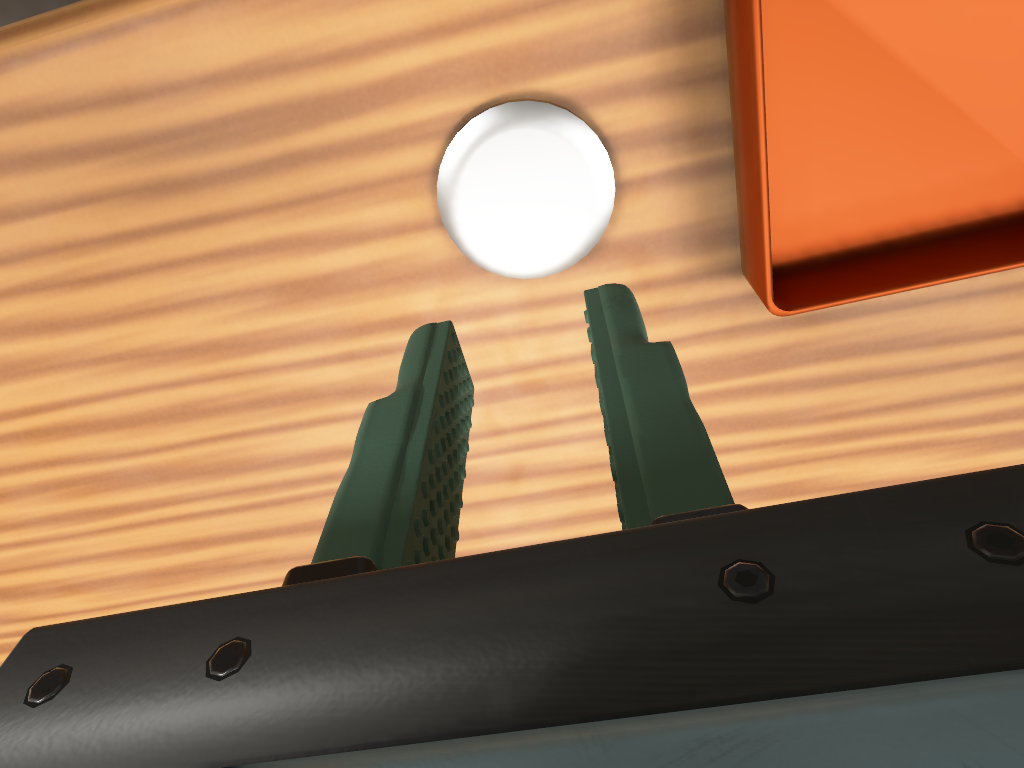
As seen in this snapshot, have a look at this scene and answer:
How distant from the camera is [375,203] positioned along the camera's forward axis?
0.812ft

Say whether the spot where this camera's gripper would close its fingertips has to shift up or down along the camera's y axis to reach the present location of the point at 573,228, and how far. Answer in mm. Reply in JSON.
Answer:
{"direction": "up", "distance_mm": 49}

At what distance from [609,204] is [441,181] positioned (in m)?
0.063

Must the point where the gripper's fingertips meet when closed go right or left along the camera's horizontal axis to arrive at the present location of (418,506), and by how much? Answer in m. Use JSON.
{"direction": "left", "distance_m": 0.018}

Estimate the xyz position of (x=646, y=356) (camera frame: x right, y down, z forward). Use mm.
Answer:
(24, -5, 114)

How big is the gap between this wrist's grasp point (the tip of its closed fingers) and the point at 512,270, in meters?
0.108

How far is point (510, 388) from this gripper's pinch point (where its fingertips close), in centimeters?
14.1

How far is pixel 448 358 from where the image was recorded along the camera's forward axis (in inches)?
5.45

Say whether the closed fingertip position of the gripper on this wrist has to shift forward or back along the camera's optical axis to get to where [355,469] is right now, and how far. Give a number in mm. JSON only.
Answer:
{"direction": "back", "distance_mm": 44}

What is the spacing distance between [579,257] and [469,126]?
63 mm

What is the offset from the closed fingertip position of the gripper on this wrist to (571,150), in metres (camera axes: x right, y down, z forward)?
(0.018, -0.072, 0.077)

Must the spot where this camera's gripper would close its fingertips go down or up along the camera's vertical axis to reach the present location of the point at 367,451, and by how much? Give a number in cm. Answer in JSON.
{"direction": "down", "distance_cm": 2.2}

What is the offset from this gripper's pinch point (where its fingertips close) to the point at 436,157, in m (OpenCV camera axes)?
(-0.031, -0.073, 0.085)

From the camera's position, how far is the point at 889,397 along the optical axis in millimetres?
292

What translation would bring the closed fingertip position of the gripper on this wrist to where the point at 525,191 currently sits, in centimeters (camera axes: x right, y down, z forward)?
(0.2, -6.0, 8.5)

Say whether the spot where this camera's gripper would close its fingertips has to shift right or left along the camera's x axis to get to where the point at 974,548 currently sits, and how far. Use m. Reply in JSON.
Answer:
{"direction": "right", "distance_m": 0.035}

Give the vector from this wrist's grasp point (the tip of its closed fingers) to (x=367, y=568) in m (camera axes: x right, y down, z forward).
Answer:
(-0.022, 0.034, -0.068)

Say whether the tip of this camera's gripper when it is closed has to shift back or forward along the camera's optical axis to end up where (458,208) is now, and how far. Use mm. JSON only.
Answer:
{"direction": "forward", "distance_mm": 89}

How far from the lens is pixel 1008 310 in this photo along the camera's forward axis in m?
0.268

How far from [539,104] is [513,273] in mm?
63
